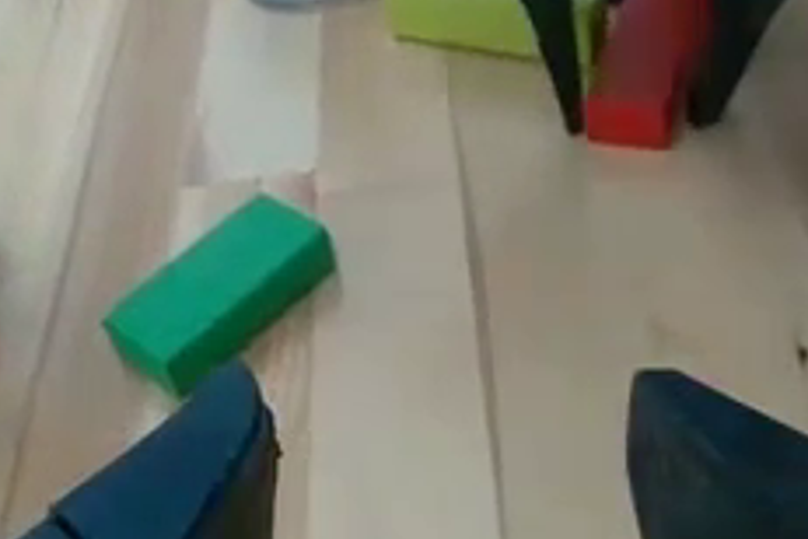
From the viewpoint of the camera, is the green block at (253,267) to the right or left of the orange-red block at (659,33)?
(1) right (2) left
2
With respect to the picture, does the green block at (253,267) head down or up to reach the orange-red block at (659,33)?
(1) up (2) down
1
